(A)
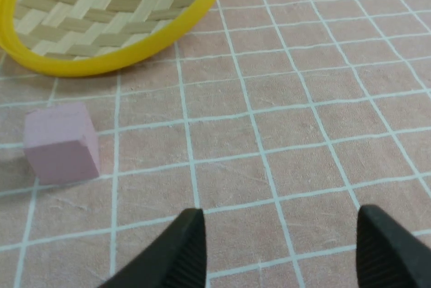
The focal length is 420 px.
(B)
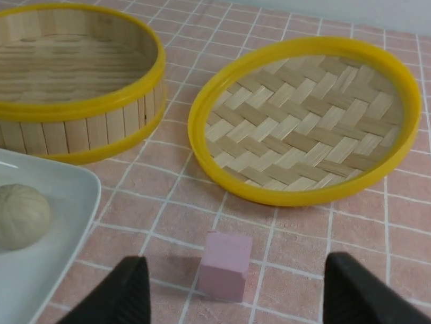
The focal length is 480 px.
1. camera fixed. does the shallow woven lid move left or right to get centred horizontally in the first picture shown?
right
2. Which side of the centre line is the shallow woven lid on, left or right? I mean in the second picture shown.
right
